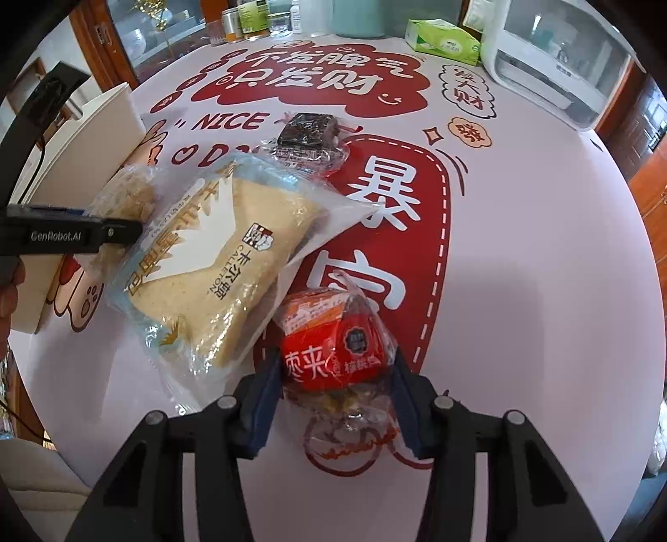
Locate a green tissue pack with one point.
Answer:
(441, 41)

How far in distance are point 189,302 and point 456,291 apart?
0.476 ft

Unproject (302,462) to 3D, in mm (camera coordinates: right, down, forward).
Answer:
(-16, 90, 107)

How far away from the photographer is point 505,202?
0.163 metres

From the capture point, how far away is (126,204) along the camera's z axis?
0.141m

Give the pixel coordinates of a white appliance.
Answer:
[549, 61]

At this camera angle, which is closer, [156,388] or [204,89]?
[156,388]

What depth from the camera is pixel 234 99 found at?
0.744 ft

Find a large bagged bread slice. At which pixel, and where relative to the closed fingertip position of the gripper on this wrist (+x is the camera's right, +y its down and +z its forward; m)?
[216, 272], offset (-0.057, -0.044, -0.018)

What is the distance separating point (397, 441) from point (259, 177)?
0.161 m

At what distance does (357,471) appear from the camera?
0.105 m

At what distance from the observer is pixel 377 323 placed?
11.0cm

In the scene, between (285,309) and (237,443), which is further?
(285,309)

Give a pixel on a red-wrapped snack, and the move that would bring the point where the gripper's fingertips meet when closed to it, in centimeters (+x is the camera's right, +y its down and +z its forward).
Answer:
[334, 350], offset (-0.1, -1.2, -3.4)

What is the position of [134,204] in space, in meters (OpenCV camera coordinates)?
(-0.156, -0.064, 0.145)

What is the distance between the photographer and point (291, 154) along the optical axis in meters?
0.176

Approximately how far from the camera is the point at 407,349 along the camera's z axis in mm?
128

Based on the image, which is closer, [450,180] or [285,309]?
[285,309]

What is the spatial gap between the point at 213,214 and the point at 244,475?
0.143m

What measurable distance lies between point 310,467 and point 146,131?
40.5cm

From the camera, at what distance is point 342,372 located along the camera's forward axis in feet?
0.312
